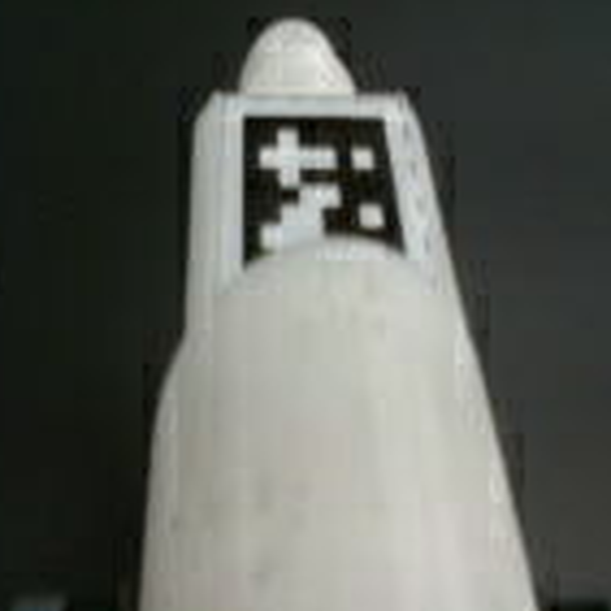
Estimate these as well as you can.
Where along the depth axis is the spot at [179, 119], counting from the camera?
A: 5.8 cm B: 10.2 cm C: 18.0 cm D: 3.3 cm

C

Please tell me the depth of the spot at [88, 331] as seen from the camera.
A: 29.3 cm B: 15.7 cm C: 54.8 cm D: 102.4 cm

B

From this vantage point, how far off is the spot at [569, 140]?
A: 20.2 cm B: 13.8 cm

A

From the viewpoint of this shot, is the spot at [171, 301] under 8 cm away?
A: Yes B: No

B

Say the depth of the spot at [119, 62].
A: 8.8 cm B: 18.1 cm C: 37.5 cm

B

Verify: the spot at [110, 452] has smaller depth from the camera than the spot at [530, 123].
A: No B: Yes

B

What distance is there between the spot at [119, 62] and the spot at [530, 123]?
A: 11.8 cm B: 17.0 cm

A

